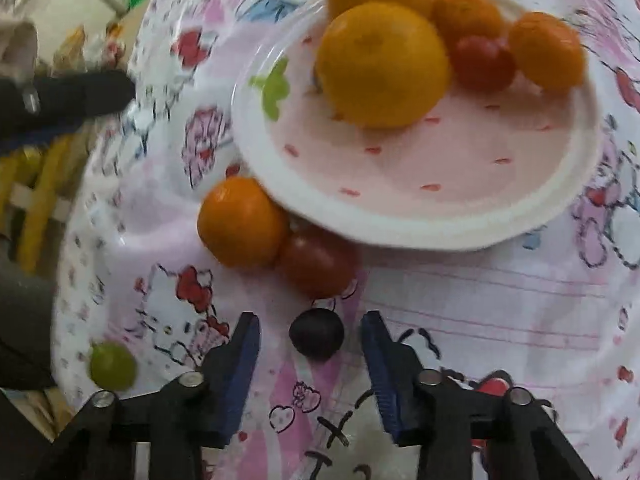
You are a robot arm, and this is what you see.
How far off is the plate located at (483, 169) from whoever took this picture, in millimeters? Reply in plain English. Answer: The depth is 126 mm.
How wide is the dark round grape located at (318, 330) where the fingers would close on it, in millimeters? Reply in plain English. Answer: About 22 mm.
